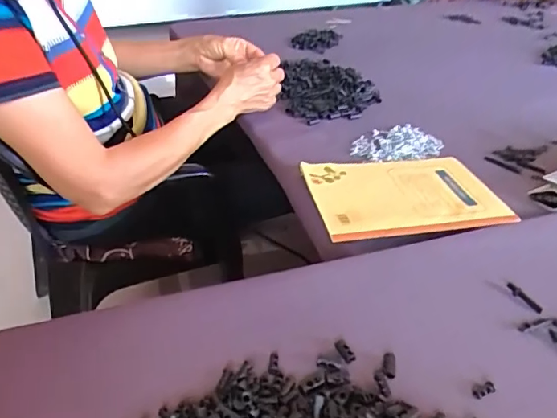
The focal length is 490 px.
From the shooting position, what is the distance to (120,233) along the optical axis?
74.6 cm

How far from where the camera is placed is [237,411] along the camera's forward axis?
0.324 meters

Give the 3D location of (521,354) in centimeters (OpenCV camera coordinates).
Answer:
(19.4, 11.6, 41.0)

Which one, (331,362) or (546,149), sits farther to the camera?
(546,149)

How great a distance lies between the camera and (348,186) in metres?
0.608

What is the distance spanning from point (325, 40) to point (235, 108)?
45.8cm

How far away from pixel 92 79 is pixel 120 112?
84 millimetres

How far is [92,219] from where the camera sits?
72.3 centimetres

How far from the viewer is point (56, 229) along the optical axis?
2.433ft

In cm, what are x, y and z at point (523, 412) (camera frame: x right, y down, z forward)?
(17.5, 14.6, 36.7)

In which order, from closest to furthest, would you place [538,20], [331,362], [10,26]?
[331,362], [10,26], [538,20]

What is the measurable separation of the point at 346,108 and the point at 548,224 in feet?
1.172

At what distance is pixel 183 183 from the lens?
67.9 cm

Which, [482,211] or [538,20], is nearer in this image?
[482,211]

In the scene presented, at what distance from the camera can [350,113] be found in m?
0.791

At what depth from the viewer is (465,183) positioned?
2.095 ft

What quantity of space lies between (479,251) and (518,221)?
0.083 metres

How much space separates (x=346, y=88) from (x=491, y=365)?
57.3 cm

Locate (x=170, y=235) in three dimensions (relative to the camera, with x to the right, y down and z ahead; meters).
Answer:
(-0.175, 0.042, 0.789)

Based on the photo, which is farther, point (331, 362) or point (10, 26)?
point (10, 26)

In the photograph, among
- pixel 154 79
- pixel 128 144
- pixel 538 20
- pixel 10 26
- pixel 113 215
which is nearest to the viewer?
pixel 10 26

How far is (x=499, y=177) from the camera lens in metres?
0.685

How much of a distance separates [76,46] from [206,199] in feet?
0.910
